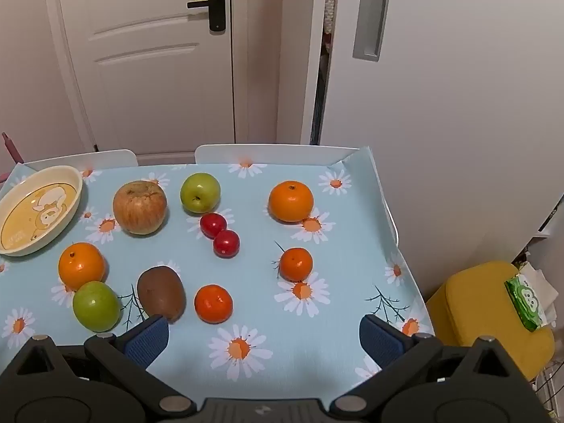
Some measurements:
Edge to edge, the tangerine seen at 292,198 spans 0.06 metres.
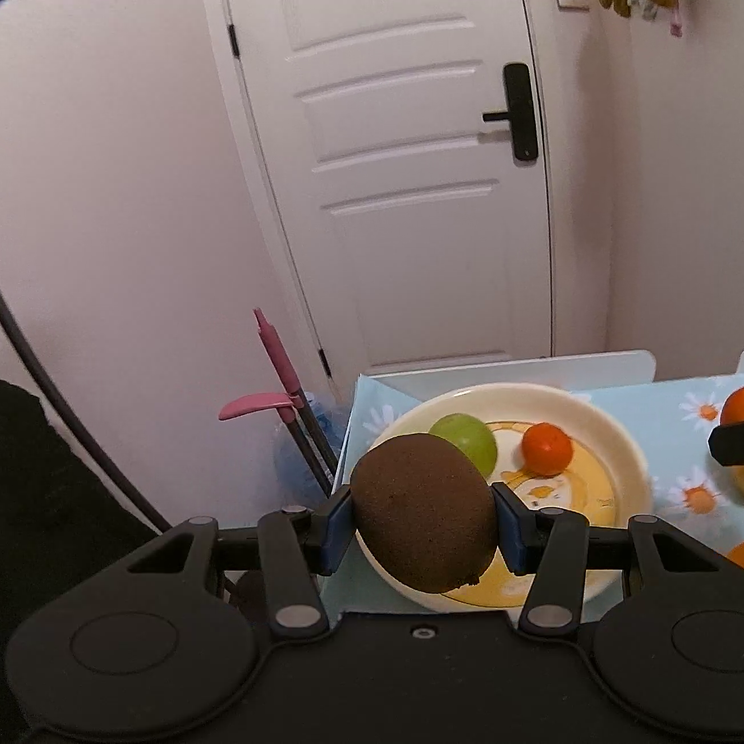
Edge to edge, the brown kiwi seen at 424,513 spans 0.04 metres.
